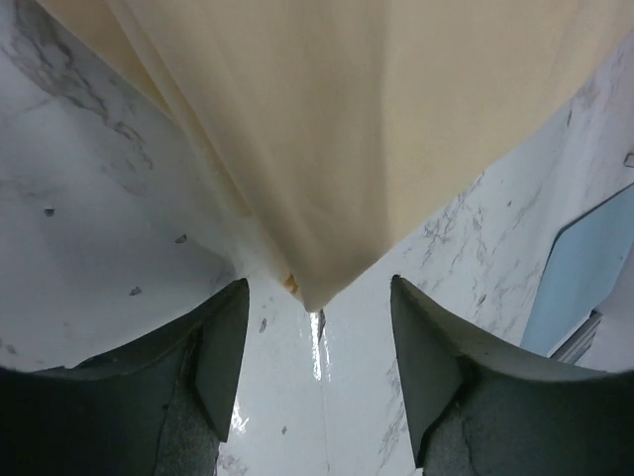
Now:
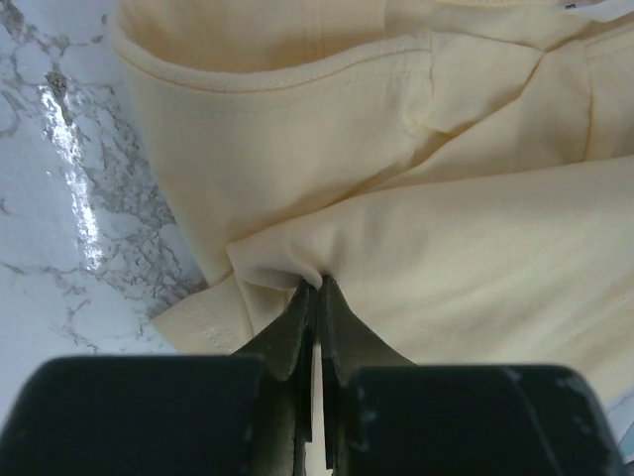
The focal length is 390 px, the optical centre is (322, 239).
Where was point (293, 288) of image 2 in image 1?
moved
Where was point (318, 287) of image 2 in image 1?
moved
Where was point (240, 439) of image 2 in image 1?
on the gripper
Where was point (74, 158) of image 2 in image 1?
out of view
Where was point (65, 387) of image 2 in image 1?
on the gripper
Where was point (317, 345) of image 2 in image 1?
on the gripper
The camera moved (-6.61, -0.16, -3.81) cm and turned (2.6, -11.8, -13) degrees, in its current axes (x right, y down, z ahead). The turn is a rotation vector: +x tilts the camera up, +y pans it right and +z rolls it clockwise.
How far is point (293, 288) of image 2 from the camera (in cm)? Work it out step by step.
In image 1: it moved, so can't triangulate
Estimated depth ~ 14.2 cm
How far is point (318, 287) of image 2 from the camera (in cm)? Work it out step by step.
In image 1: it moved, so can't triangulate
Estimated depth ~ 13.8 cm
